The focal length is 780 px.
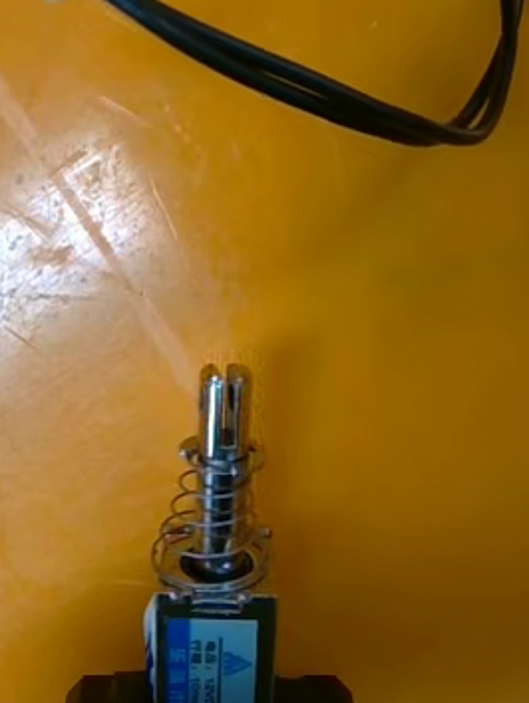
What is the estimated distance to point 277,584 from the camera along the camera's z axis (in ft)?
0.338

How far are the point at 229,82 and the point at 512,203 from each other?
3.7 cm

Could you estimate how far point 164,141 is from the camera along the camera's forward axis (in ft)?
0.316

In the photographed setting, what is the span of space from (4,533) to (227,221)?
5.1 cm

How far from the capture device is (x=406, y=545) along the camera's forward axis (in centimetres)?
10.2

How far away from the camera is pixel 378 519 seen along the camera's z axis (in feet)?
0.334

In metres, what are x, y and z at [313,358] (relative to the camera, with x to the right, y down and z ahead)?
(0.006, 0.001, 0.099)

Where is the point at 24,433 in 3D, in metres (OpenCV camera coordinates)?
(-0.032, 0.011, 0.102)

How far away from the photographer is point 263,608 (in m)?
0.092

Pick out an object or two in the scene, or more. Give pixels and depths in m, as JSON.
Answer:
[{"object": "black lead", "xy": [295, 74], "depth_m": 0.068}]

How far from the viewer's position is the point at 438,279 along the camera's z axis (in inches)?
3.85

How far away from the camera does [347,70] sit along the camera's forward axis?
0.095 m

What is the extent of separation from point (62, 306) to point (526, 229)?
59 mm

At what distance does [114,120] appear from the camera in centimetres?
9.6

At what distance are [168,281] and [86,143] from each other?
0.020m
